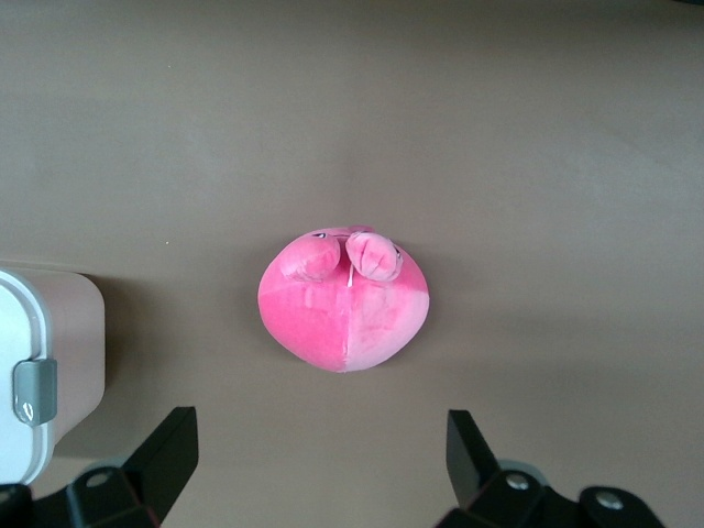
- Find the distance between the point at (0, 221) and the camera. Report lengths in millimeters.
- 556 mm.
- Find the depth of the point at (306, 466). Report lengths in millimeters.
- 574 mm.
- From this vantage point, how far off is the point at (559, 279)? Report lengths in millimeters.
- 537 mm.
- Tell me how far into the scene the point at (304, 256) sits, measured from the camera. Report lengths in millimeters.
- 367 mm.
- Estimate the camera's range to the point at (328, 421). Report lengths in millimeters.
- 567 mm.
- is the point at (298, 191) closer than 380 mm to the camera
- No.
